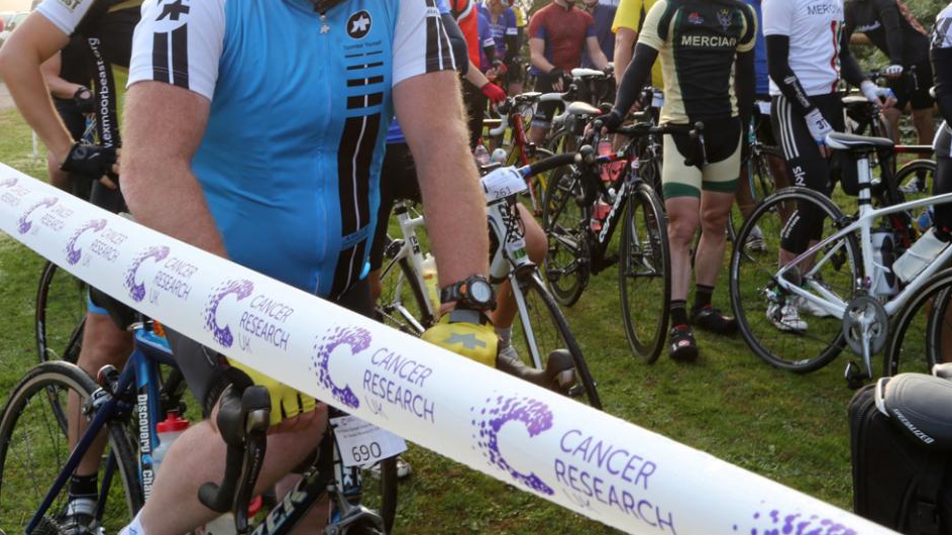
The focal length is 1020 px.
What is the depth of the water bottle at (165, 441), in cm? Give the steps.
Edge pixels: (188, 420), (152, 474)
Physical size ≈ 16.5 cm
Size in the image = √((188 − 152)² + (474 − 420)²) = 65 px
Distance from the camera = focal length × physical size / size in the image = 1020 × 16.5 / 65 = 258.9 cm
